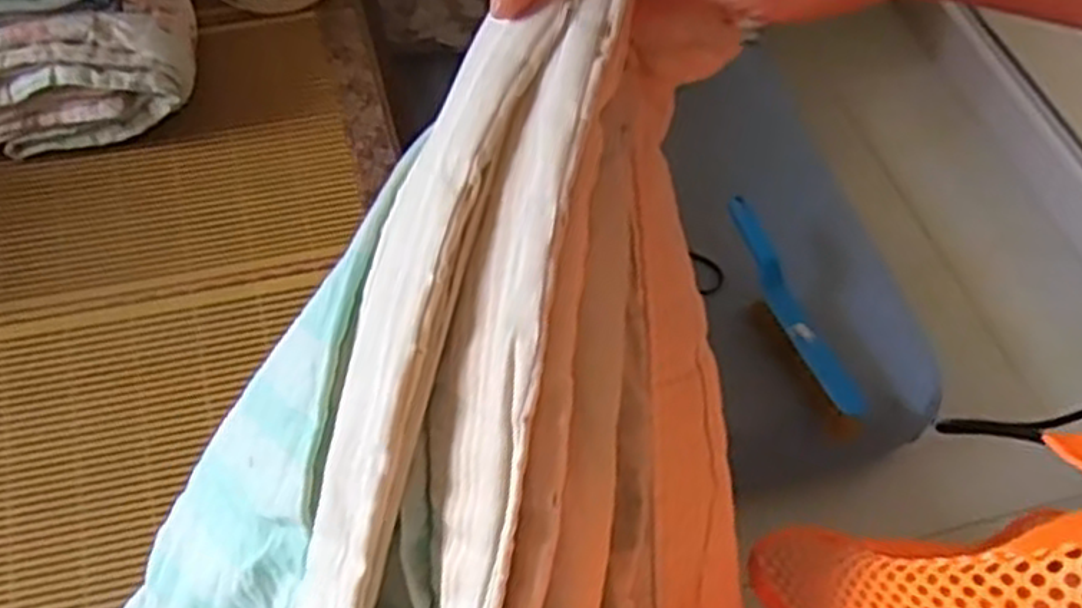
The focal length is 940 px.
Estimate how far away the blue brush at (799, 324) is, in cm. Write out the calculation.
Edges: (728, 204), (856, 420)
True size parallel to the image plane ≈ 32.5 cm
Apparent size = √((856 − 728)² + (420 − 204)²) = 251 px
Distance = focal length × true size / apparent size = 940 × 32.5 / 251 = 121.7 cm
